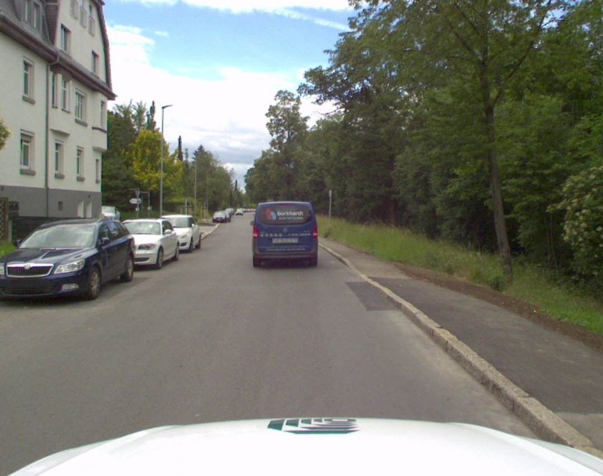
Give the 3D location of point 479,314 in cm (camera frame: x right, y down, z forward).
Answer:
(250, 105, 764)

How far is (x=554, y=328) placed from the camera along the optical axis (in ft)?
22.4

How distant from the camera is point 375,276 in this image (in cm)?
1283

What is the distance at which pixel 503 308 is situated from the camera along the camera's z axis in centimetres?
825

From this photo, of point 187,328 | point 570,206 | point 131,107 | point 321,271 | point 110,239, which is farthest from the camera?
point 131,107

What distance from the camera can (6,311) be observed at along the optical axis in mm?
8800

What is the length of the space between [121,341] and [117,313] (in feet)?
6.71

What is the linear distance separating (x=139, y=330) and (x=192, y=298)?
2.62m

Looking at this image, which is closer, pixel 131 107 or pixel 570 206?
pixel 570 206

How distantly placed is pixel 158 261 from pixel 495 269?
9.43 metres

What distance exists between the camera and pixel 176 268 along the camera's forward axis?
1529 centimetres

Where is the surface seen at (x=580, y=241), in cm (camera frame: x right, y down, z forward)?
(905, 12, 1746)

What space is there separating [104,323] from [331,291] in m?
4.38

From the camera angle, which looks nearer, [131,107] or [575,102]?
[575,102]

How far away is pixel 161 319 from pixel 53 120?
77.2 feet

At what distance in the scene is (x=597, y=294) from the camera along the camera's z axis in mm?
18283

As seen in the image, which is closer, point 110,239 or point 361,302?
point 361,302

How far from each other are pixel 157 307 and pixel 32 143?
812 inches

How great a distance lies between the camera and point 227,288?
11.1 m

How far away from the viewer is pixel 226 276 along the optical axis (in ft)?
43.3

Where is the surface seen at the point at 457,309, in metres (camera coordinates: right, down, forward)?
(2.27, 1.02, 7.91)

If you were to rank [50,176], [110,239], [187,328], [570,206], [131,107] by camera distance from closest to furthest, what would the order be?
[187,328], [110,239], [570,206], [50,176], [131,107]

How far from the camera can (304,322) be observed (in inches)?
296
